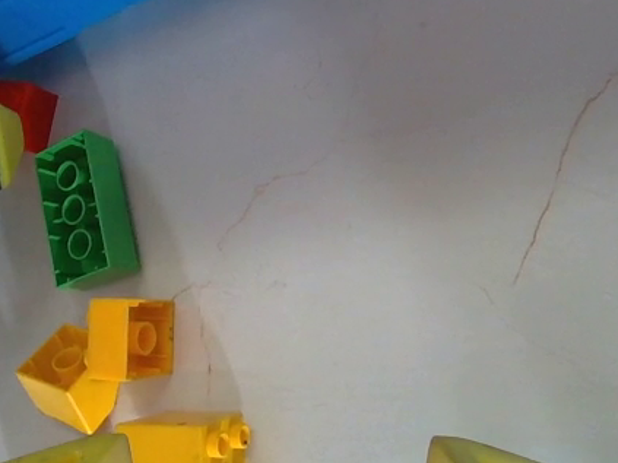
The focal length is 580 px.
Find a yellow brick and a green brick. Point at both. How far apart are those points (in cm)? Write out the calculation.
Yellow brick: at (130, 330), depth ≈ 22.4 cm
Green brick: at (88, 218), depth ≈ 24.7 cm
Difference in the image plane ≈ 5.1 cm
Depth difference = 24.7 - 22.4 = 2.3 cm
Total distance = √(difference in the image plane² + depth difference²) = √(5.1² + 2.3²) = 5.6 cm
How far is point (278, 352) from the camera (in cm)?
22.4
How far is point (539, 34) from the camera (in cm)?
19.2
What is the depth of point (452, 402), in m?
0.194
